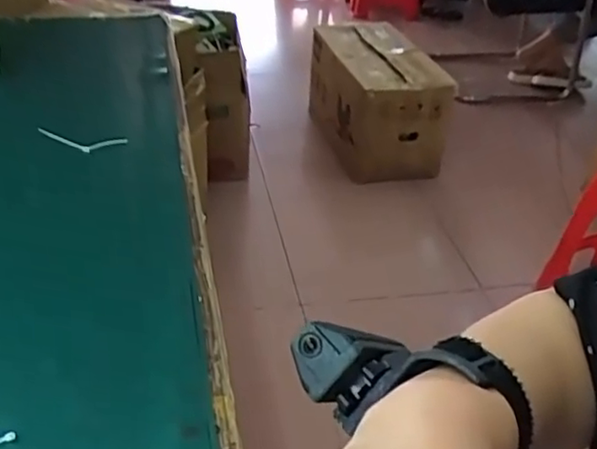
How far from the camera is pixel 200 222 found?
1.748 feet

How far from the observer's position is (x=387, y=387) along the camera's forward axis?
0.888ft

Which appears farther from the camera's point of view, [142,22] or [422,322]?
[422,322]

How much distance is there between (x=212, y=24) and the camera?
1.778 meters

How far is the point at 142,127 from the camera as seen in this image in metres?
0.645

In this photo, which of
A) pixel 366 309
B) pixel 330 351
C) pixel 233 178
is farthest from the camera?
pixel 233 178

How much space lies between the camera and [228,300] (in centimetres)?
156.1

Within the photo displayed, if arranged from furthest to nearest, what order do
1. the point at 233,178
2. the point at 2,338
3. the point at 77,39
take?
the point at 233,178 → the point at 77,39 → the point at 2,338

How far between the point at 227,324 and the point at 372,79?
96.5 centimetres

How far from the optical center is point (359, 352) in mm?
270

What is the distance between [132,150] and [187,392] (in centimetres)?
30.7

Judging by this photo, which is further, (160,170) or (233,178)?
(233,178)

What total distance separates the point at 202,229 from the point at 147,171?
11.0 cm

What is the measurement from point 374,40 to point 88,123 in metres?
1.653

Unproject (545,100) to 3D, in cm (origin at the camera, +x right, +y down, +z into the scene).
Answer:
(106.4, -53.1, 273.5)

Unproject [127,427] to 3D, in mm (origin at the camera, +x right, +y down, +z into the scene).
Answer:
(-98, 117, 367)

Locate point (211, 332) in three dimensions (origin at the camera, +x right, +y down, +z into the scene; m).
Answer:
(-0.060, 0.073, 0.435)

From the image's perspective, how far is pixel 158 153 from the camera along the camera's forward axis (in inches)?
24.31

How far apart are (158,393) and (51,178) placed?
284 millimetres

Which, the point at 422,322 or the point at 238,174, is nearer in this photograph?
the point at 422,322

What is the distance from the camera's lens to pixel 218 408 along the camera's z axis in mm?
383

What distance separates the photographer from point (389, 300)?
164.3cm

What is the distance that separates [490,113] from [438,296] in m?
1.169
